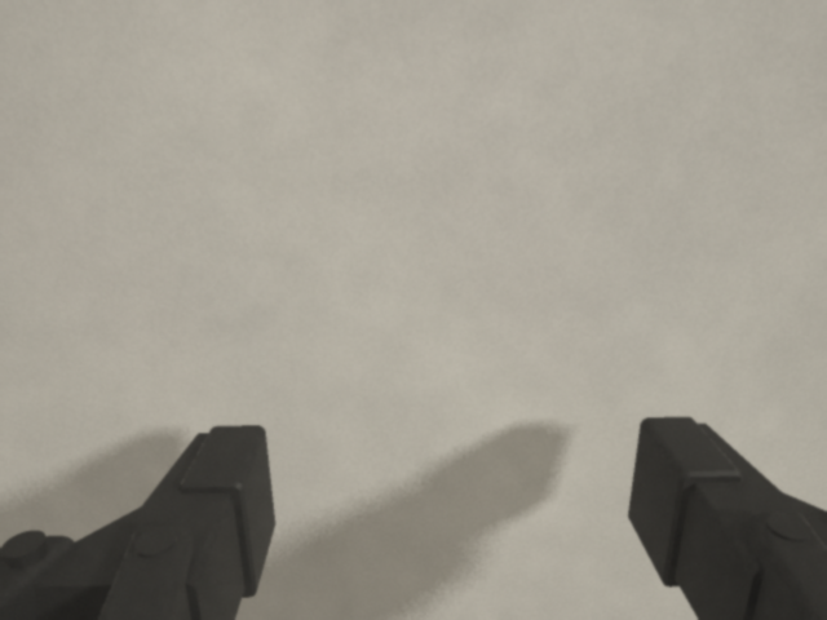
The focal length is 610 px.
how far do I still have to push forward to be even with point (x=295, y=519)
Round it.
That'd be 2 centimetres.

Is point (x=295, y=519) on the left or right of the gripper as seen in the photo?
The answer is left.

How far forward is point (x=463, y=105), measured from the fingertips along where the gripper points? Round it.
1 centimetre or so.

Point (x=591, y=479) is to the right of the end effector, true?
Yes

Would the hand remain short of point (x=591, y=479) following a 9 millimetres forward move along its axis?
Yes

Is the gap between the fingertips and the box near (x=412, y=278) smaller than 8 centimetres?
Yes

